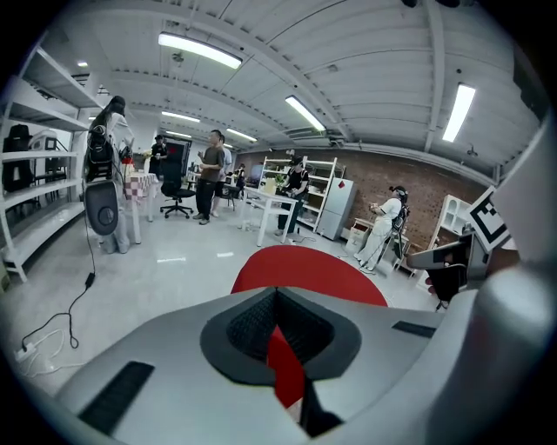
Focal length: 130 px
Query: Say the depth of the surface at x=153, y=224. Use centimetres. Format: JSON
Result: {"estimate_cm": 157.5}
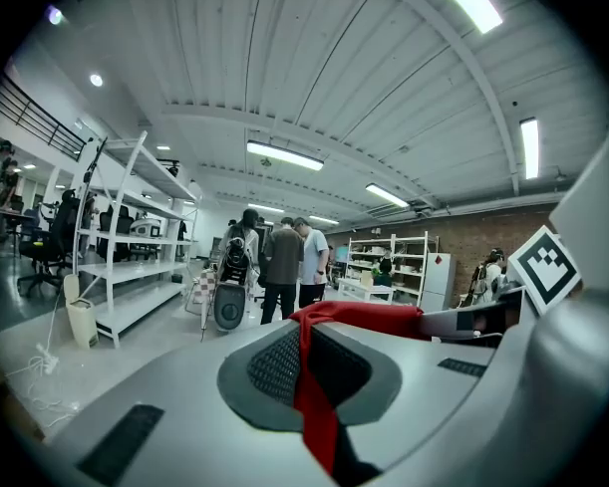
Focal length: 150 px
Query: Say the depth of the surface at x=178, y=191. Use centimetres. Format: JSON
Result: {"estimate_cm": 193.7}
